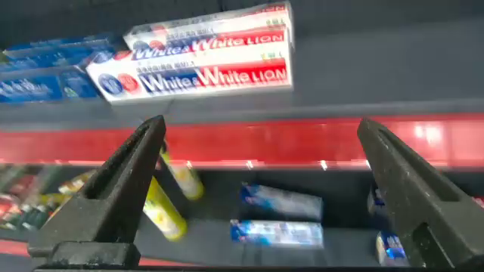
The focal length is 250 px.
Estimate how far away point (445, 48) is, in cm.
22.6
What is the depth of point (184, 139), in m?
0.219
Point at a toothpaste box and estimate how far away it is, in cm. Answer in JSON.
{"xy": [236, 61], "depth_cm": 22.3}
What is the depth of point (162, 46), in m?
0.249
